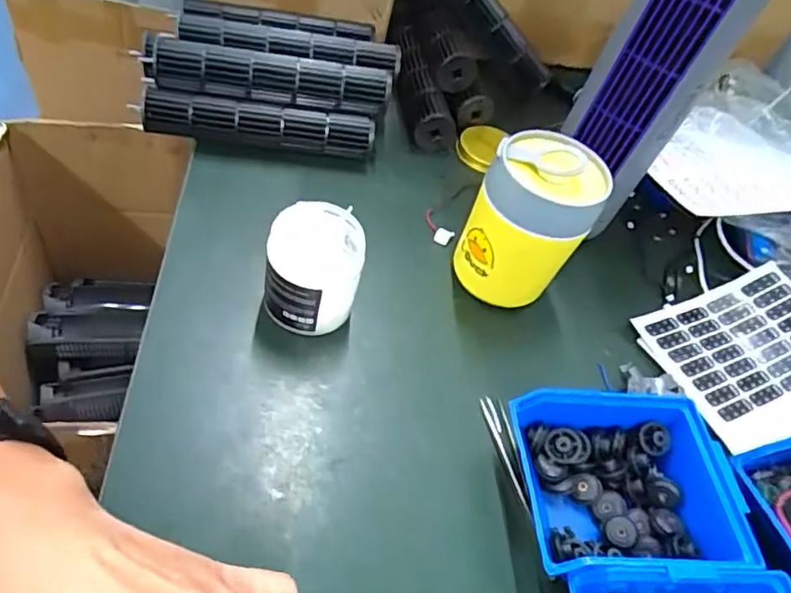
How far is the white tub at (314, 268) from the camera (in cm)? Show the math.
Endpoints: (314, 200), (314, 336)
Real size ~ 10.7 cm
Apparent size = 336 - 200 = 136 px
Focal length ~ 580 px
Depth = focal length * real size / apparent size = 580 * 10.7 / 136 = 45.6 cm
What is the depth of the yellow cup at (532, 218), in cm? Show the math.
Endpoints: (570, 137), (487, 304)
Real size ~ 15.7 cm
Apparent size = sqrt((570 - 487)**2 + (304 - 137)**2) = 186 px
Depth = focal length * real size / apparent size = 580 * 15.7 / 186 = 49.0 cm
